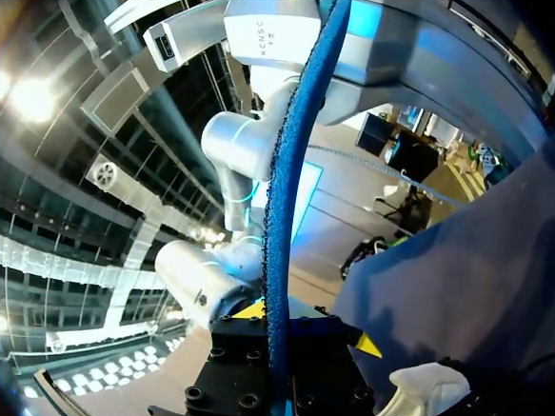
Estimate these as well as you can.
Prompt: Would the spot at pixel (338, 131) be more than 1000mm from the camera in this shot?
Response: Yep

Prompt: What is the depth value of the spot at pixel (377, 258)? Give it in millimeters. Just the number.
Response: 649

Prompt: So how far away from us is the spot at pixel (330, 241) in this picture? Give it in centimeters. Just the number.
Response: 215.0

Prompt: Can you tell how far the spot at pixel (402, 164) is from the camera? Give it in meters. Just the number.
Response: 2.072

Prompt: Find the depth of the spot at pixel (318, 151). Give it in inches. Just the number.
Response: 98.7

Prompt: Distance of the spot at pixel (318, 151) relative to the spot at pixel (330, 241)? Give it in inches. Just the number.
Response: 45.5

